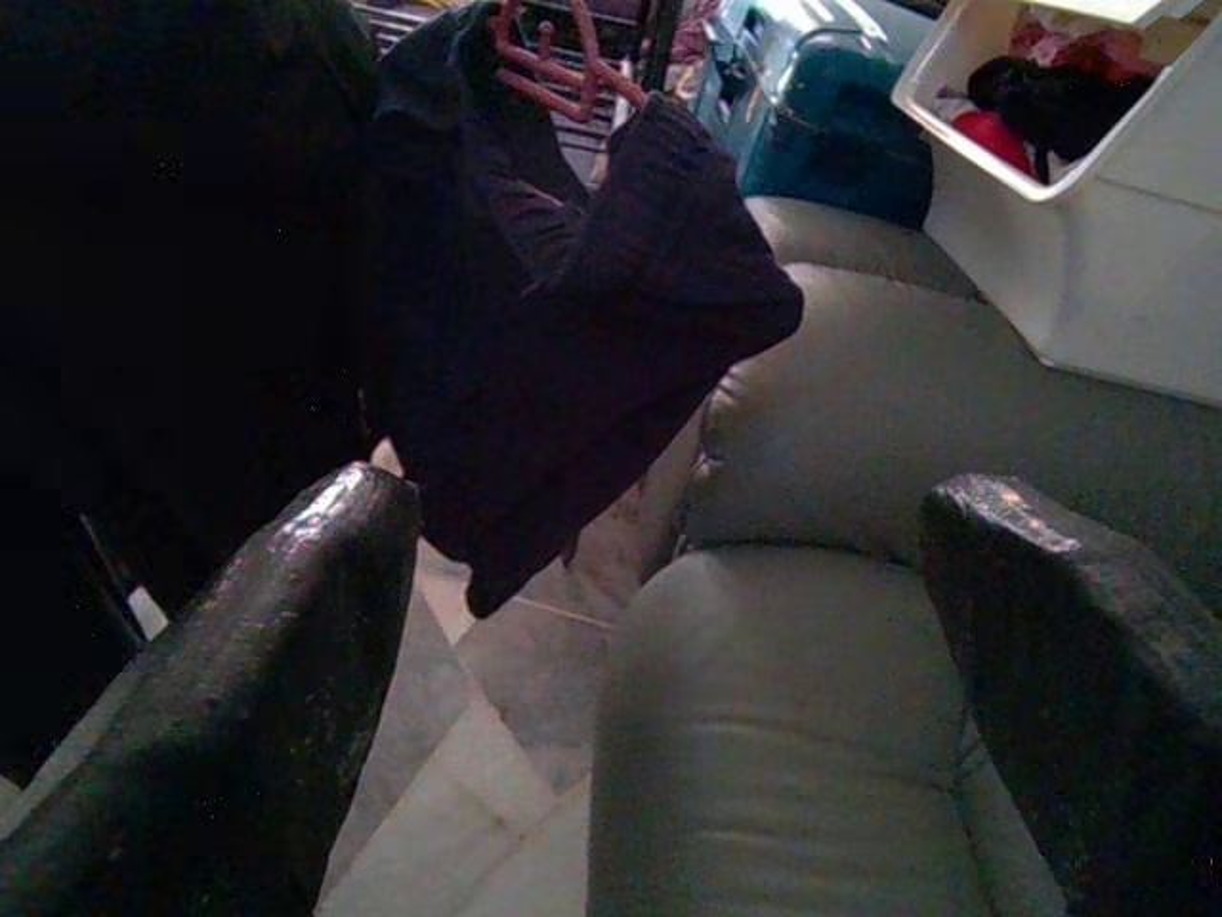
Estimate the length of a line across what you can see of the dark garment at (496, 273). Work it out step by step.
Actual size ≈ 23.8 cm
Edge pixels: (374, 145), (662, 448)
Size in the image = √((662 - 374)² + (448 - 145)²) = 418 px
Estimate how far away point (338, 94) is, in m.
0.416
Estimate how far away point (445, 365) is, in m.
0.482
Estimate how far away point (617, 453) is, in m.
0.466
